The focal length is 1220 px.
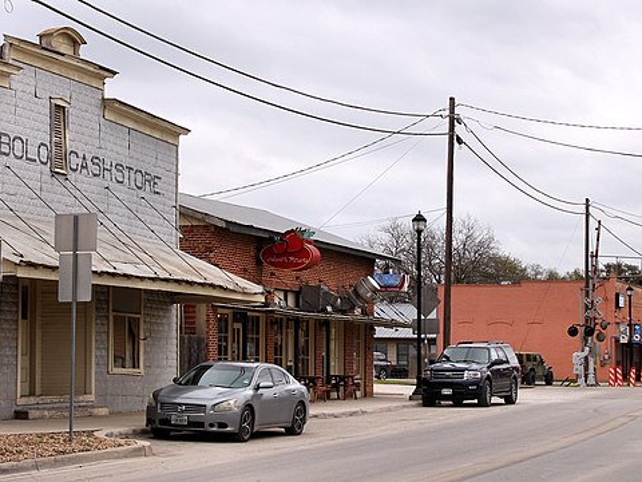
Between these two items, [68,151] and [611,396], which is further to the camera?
[611,396]

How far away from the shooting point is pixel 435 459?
17.8 m

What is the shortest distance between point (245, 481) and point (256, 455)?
378cm

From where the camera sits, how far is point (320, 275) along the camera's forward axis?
36.9 m

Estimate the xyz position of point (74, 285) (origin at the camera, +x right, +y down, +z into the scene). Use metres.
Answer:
(-3.59, 0.65, 17.60)

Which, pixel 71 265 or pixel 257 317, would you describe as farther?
pixel 257 317

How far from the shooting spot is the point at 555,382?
2836 inches

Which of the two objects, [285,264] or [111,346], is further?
[285,264]

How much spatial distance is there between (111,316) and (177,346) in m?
3.31

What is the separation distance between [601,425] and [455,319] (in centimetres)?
5227

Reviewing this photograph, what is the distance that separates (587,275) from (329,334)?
1184 inches

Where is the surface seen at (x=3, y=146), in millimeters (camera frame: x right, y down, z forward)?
(-6066, -1801, 23053)

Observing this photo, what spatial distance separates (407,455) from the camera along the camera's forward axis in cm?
1852

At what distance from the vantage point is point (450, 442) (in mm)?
21427

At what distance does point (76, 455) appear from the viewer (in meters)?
16.6

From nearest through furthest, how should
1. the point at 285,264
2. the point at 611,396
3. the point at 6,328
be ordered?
the point at 6,328
the point at 285,264
the point at 611,396

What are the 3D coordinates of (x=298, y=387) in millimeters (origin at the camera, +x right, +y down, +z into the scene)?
(-416, 2762, 22936)

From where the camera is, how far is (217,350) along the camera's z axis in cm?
3110

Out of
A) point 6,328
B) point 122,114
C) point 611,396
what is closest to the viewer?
point 6,328

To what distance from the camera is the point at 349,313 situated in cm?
3764

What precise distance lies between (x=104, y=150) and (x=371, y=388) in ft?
55.7

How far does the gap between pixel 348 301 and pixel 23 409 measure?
15857mm

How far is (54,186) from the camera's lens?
24.6m
